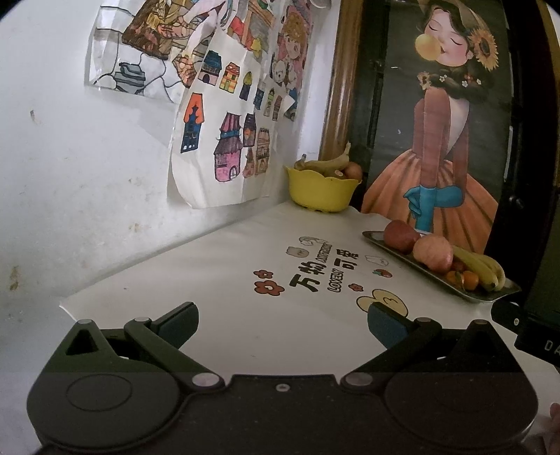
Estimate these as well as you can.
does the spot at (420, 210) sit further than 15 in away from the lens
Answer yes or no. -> yes
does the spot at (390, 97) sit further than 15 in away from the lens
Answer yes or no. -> yes
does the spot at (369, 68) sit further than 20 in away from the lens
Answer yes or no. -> yes
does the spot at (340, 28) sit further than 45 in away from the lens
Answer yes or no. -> no
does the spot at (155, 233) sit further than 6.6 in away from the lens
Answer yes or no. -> yes
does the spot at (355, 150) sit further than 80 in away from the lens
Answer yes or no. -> no
